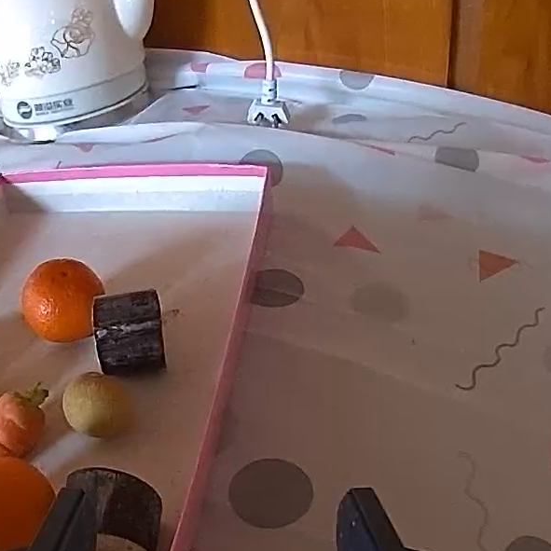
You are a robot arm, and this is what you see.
To slide the carrot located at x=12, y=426 to the nearest side edge of the photo, which way should it move, right or left?
Answer:
left
A vertical partition drawn in the image halfway between the small tan-green round fruit located at x=95, y=405 and the carrot splits the picture in two. Which part holds the carrot: right or left?
Answer:
left
If the goal is to get the white electric kettle nearer the photo's vertical midline, should I tap its right or left side?
Answer:
left
With image rows numbered from the top starting at zero, is the row number of the small tan-green round fruit located at x=95, y=405 smaller than that of the white electric kettle?
Answer:
no
If the white electric kettle had to be moved to sit on the centre marker, should it go left or right?
Answer:
right
If the white electric kettle and the small tan-green round fruit located at x=95, y=405 were lined up directly in front of the lens without changing how far each is from it, which would stay fully visible, the white electric kettle or the small tan-green round fruit located at x=95, y=405?
Answer:
the small tan-green round fruit
